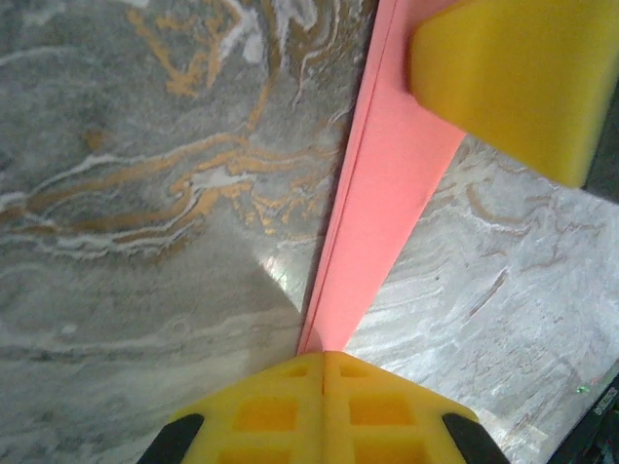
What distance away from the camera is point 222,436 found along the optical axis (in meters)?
0.058

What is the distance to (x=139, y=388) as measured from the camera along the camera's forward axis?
68mm

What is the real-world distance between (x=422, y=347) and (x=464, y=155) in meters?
0.061

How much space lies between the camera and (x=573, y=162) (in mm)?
60

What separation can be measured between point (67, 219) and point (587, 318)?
281mm

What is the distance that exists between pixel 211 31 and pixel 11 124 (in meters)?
0.029

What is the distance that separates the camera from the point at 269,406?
0.071 meters

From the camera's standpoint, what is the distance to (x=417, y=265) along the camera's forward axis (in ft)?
0.350

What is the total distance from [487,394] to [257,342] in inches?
5.37

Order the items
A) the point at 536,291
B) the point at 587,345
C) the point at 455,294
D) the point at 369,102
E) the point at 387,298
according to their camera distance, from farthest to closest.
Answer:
the point at 587,345, the point at 536,291, the point at 455,294, the point at 387,298, the point at 369,102

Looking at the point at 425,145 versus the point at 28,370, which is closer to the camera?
the point at 28,370

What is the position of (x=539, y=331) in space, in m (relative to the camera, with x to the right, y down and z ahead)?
(0.114, 0.050, 0.187)

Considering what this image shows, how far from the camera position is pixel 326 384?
72 mm

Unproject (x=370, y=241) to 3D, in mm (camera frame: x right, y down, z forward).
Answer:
(14, 2, 90)

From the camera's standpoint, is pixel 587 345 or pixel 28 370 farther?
pixel 587 345

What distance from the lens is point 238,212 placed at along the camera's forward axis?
0.069m

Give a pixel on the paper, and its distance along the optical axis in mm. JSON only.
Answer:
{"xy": [384, 193], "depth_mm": 88}

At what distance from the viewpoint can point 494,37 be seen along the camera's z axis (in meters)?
0.062
